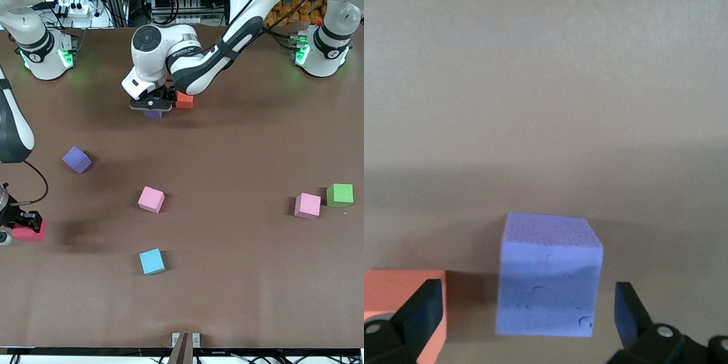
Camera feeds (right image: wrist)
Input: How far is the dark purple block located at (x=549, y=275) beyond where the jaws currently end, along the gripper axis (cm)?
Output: Around 0.6 centimetres
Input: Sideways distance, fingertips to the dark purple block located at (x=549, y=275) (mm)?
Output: Right 11 millimetres
